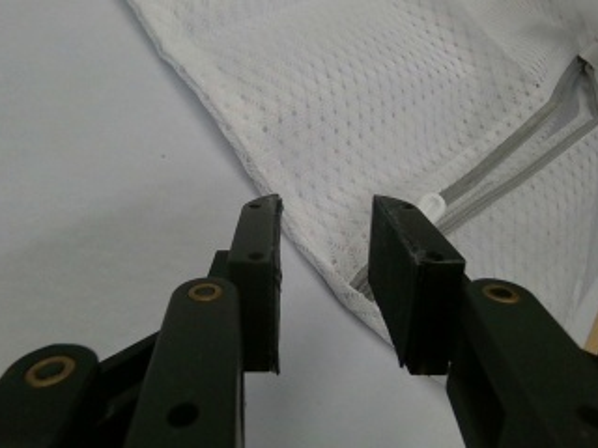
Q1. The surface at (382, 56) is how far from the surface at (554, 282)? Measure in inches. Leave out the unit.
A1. 5.0

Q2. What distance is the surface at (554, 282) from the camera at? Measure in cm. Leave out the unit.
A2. 18.4

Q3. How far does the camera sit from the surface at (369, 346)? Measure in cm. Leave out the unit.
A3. 14.0

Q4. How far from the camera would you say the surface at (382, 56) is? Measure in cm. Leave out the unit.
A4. 17.9

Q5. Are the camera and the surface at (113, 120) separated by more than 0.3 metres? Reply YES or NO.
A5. NO.

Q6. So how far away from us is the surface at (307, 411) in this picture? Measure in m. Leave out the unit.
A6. 0.125

